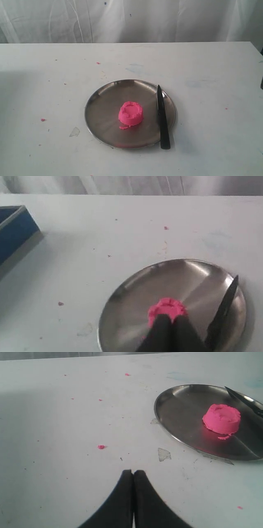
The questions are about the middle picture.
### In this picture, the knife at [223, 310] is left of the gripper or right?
Right, judging by the image.

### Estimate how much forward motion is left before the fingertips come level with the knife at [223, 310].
About 34.3 cm, forward only.

